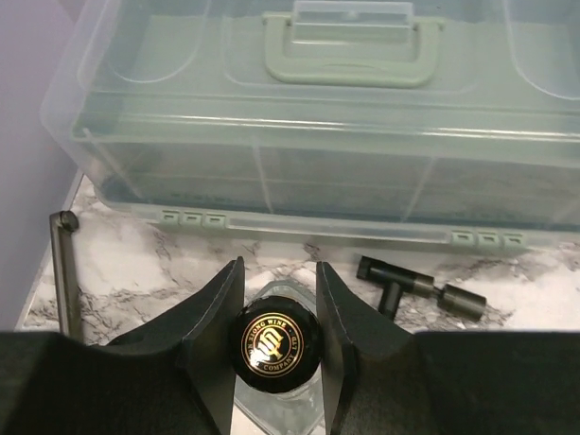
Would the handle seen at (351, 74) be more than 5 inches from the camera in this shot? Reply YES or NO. YES
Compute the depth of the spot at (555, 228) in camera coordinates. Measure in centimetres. 28.2 centimetres
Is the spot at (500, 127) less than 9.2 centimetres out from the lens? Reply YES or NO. NO
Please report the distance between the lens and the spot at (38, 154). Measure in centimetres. 43.6 centimetres
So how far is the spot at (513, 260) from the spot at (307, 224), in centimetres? 24.5 centimetres
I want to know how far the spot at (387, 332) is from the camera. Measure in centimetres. 7.8 centimetres
